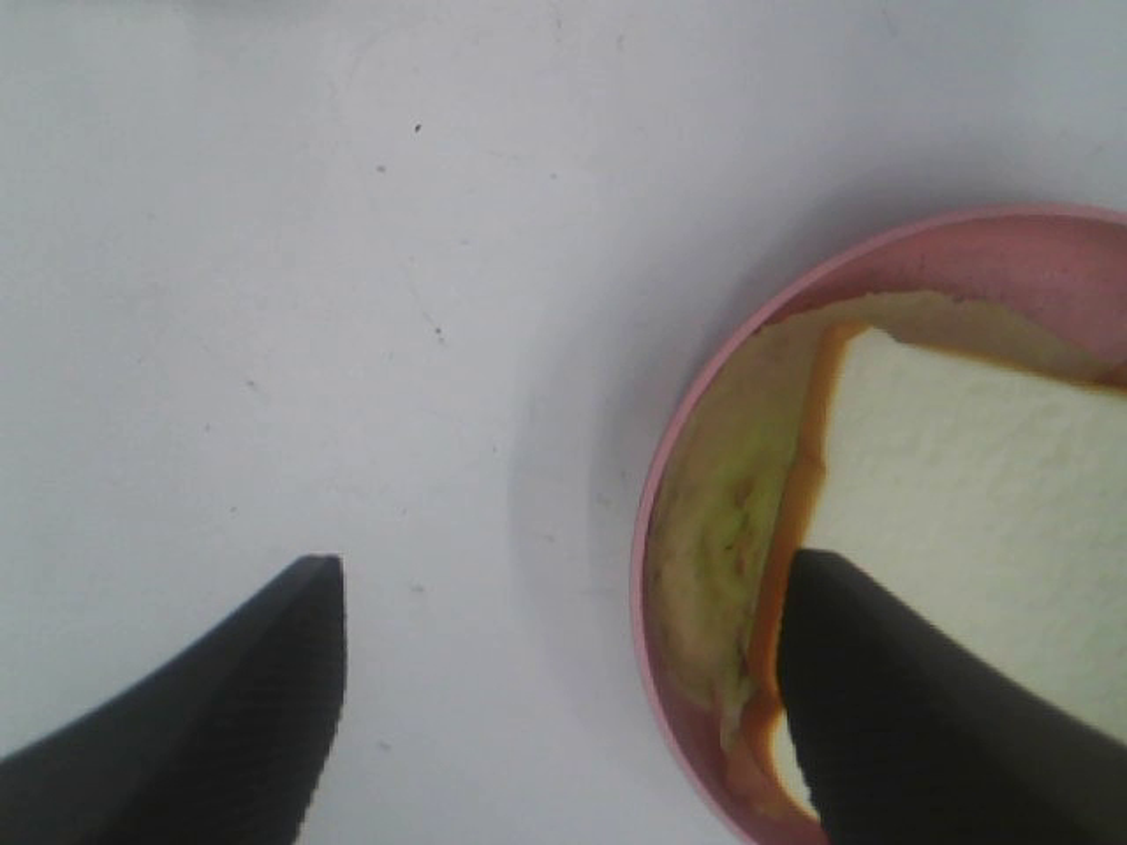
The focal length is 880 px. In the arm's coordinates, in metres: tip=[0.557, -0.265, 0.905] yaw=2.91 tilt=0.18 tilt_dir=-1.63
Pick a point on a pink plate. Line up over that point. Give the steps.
Pink plate: at (1050, 263)
Where the gripper would land: (568, 399)
Error right in the image ≈ 0.131 m
Error up in the image ≈ 0.043 m
Image right, in the arm's axes = (cos(yaw), sin(yaw)) = (cos(2.91), sin(2.91)) = (-0.973, 0.230)
Image up, in the arm's axes = (-sin(yaw), cos(yaw)) = (-0.230, -0.973)
Move = error right * image right + error up * image up = 0.131 * (-0.973, 0.230) + 0.043 * (-0.230, -0.973) = (-0.137, -0.012) m
Target = tip + move = (0.557, -0.265) + (-0.137, -0.012) = (0.420, -0.277) m
Length of the move = sqrt((-0.137)^2 + (-0.012)^2) = 0.138 m
Lined up already (within 0.02 m)? 0.138 >= 0.02, so no
